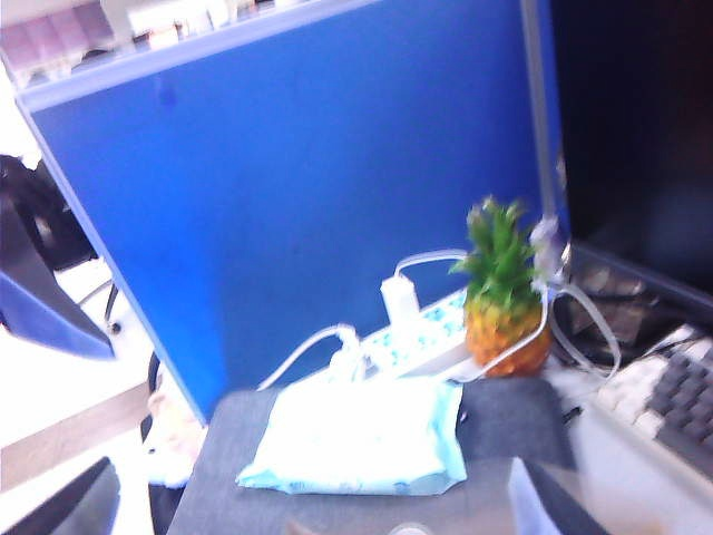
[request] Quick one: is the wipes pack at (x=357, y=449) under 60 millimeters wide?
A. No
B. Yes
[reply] A
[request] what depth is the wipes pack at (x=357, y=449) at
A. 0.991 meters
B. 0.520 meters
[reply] B
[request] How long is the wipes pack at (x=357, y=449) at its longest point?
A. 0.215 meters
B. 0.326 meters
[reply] A
